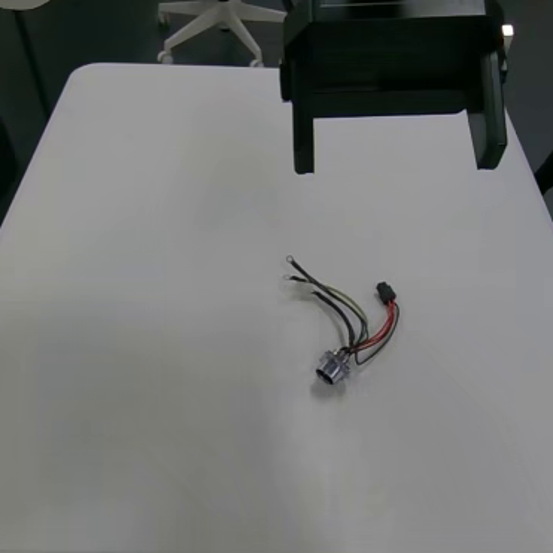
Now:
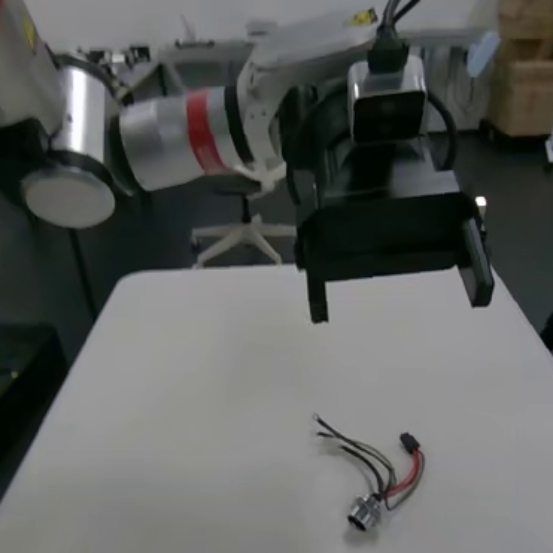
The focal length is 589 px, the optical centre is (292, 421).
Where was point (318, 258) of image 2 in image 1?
[307, 86]
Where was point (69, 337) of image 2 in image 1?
[18, 131]
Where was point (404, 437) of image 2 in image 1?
[381, 286]
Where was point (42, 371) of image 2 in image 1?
out of view
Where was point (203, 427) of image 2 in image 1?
[169, 260]
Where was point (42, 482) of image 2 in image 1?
out of view
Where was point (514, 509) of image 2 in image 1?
[483, 371]
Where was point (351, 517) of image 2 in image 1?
[319, 371]
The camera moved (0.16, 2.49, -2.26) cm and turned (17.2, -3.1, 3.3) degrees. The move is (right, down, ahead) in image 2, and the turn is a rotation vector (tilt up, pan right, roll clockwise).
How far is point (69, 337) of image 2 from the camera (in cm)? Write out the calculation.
Match in image 1: (18, 131)
Lens distortion: small
Without the rotation = (18, 131) rotated by (-17.2, 3.1, -3.3) degrees = (68, 344)
Disparity in y = 344 - 337 = 7 px, too small to triangulate
Estimated depth ≈ 245.9 cm
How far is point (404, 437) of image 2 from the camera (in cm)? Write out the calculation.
Match in image 1: (381, 286)
Lens distortion: small
Without the rotation = (381, 286) rotated by (-17.2, 3.1, -3.3) degrees = (409, 459)
Disparity in y = 459 - 437 = 22 px
Pixels from centre = 459 - 421 = 38 px
Depth = (focal length * move down - pixels from centre * move ahead) / disparity = (589 * 2.49 - 38 * (-2.26)) / 22 = (1466.61 - (-85.88)) / 22 = 1552.49 / 22 = 70.6 cm
